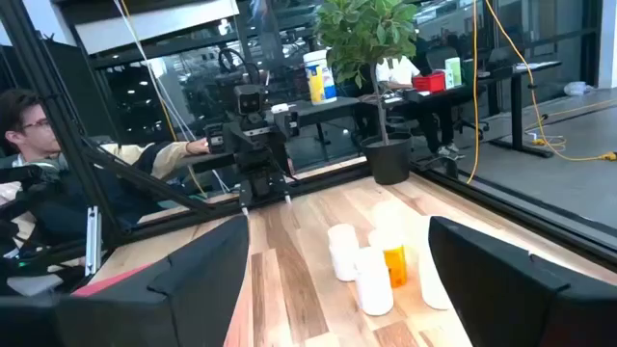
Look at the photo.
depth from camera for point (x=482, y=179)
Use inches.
I'd estimate 95.8 in.
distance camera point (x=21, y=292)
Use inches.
Estimated at 25.0 in.
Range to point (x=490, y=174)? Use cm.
Looks like 248.7 cm.
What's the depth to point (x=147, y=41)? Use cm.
Point (x=147, y=41) sits about 317.4 cm away.
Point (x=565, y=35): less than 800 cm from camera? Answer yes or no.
yes
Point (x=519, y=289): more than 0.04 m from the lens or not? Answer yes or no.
yes
